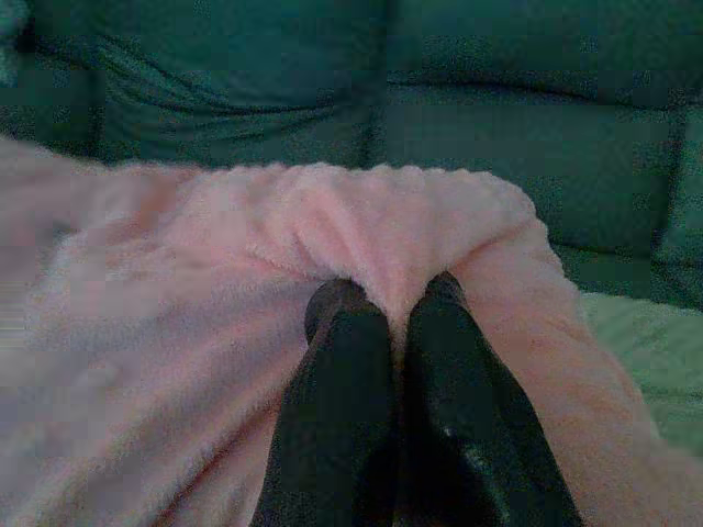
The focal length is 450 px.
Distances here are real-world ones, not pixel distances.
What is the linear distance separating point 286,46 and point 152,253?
2.013ft

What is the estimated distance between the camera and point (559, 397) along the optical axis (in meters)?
0.091

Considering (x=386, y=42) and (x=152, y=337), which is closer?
(x=152, y=337)

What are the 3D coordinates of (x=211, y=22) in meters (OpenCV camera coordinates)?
(-0.203, -0.343, 0.639)

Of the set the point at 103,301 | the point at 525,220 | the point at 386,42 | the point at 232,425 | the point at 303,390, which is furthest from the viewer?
the point at 386,42

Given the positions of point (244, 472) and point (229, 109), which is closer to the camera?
point (244, 472)

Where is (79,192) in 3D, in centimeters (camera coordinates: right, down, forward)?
(-9.7, -2.4, 15.7)

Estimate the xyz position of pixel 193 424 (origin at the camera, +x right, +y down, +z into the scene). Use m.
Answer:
(-0.030, 0.031, 0.084)

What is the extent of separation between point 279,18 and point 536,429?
0.694 metres

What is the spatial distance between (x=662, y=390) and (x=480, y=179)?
0.350m

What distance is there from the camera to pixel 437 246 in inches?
4.09

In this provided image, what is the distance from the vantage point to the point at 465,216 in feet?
0.418

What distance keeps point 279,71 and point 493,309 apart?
64.5 centimetres

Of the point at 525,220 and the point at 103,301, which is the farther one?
the point at 525,220

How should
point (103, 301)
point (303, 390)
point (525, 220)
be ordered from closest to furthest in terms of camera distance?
point (303, 390) → point (103, 301) → point (525, 220)

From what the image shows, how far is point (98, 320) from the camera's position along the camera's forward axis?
0.102m

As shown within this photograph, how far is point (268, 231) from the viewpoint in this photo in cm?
11.6

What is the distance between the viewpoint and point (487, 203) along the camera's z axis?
14.1 centimetres

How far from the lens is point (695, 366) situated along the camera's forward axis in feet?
1.342

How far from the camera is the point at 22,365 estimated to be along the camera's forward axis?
9.5 centimetres

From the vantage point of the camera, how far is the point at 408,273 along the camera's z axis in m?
0.087

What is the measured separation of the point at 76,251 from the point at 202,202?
0.129ft

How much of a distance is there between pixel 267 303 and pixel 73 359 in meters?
0.043
